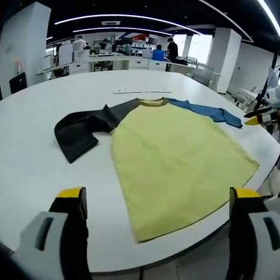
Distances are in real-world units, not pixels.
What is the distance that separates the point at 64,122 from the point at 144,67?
2331 millimetres

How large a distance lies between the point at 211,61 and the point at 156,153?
16.266 feet

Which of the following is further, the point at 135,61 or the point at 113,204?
the point at 135,61

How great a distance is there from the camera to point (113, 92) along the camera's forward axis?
522mm

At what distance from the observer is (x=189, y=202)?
18.0cm

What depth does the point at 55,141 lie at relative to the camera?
27.3cm

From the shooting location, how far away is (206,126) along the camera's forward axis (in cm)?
36.2

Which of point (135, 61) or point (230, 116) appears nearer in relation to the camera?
point (230, 116)

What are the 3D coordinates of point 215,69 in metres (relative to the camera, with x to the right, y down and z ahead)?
(2.622, -2.594, 3.297)

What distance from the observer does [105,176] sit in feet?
0.713

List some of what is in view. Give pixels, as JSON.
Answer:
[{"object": "white counter", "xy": [17, 157]}]

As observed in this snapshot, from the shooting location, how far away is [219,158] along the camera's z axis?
0.845 feet

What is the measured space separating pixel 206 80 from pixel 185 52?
423.2 centimetres

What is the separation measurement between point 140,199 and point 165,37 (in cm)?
771.3

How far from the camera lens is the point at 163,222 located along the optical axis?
15.6 cm

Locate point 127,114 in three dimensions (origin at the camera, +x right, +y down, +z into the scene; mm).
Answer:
(-40, -78, 378)

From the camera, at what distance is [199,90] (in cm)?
71.0

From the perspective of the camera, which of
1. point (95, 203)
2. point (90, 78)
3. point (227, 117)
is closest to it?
point (95, 203)
